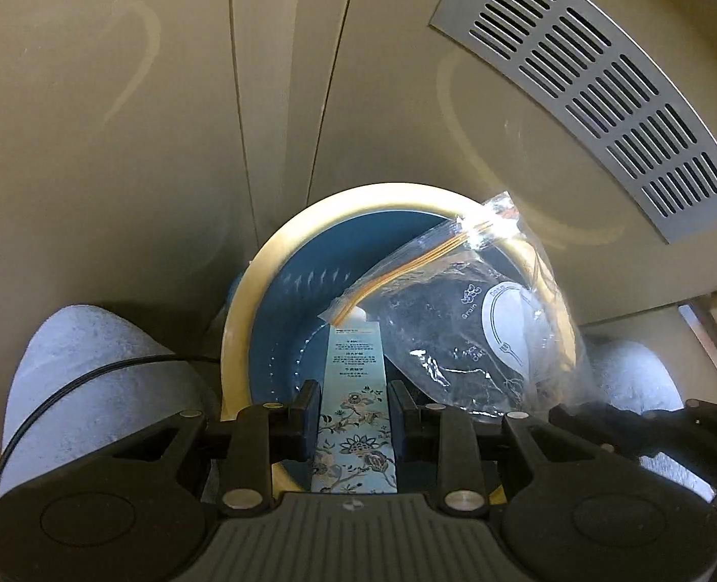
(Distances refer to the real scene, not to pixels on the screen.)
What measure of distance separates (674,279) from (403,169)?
27.0cm

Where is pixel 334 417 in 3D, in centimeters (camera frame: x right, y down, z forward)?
(-0.9, 4.8, 14.0)

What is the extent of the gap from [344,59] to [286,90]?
3.75 inches

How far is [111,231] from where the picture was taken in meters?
0.245

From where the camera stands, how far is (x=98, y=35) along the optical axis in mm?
121

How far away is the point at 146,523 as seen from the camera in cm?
4.7

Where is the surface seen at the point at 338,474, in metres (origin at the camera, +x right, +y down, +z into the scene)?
(-0.007, 0.063, 0.120)

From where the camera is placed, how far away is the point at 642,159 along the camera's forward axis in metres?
0.182

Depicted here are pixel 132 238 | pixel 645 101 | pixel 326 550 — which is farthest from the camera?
pixel 132 238

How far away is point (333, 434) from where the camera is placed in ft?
0.439

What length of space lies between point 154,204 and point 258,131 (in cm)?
13.9

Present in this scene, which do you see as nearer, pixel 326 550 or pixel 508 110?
pixel 326 550

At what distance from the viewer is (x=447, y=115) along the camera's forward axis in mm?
265

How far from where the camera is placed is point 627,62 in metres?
0.139

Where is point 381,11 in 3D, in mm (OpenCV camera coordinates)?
(15, -193, 211)

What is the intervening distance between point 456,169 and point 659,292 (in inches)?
8.41

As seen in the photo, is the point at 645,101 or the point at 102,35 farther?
the point at 645,101

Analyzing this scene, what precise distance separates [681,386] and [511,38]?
395 mm

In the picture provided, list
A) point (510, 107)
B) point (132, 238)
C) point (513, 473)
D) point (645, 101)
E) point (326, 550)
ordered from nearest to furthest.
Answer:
1. point (326, 550)
2. point (513, 473)
3. point (645, 101)
4. point (510, 107)
5. point (132, 238)

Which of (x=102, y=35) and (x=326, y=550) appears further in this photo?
(x=102, y=35)

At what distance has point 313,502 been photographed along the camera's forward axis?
0.059m

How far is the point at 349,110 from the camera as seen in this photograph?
0.325 meters

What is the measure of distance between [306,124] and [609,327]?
0.392m
